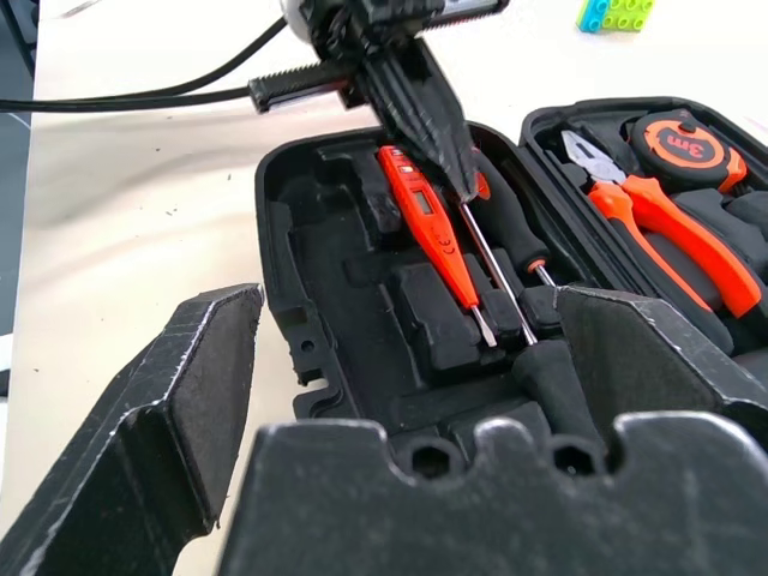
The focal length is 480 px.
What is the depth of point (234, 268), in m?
0.226
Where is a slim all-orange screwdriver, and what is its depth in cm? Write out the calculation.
Location: (433, 233)
Opposite edges: (425, 253), (456, 237)
Size in the image = sqrt((456 - 425)^2 + (253 - 237)^2) = 35 px
Actual size: about 1.6 cm
Depth = focal length * actual size / size in the image = 480 * 1.6 / 35 = 21.9 cm
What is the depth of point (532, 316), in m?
0.197
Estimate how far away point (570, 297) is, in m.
0.096
